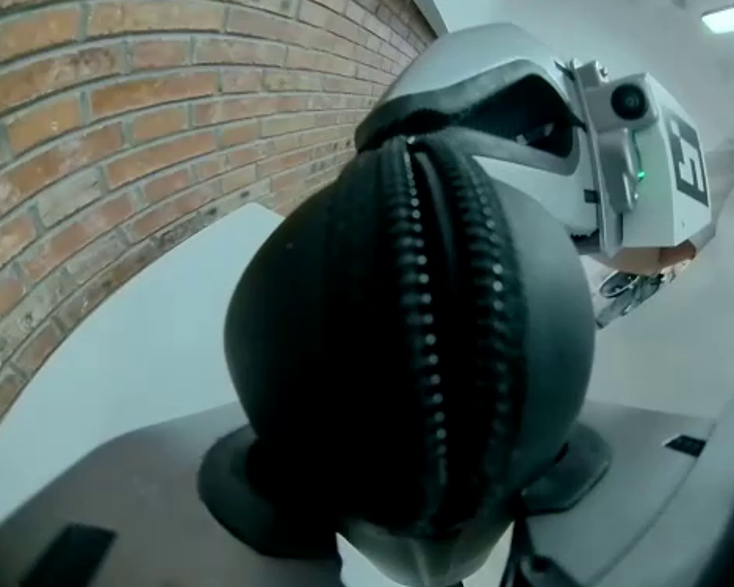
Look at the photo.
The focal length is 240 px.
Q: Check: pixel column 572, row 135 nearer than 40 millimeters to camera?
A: no
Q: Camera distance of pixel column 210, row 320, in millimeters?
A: 358
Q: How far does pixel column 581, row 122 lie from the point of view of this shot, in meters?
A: 0.068
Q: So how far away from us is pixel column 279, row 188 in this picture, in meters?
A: 0.712
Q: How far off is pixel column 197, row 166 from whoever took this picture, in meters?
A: 0.412
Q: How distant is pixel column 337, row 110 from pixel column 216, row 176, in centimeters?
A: 51.0
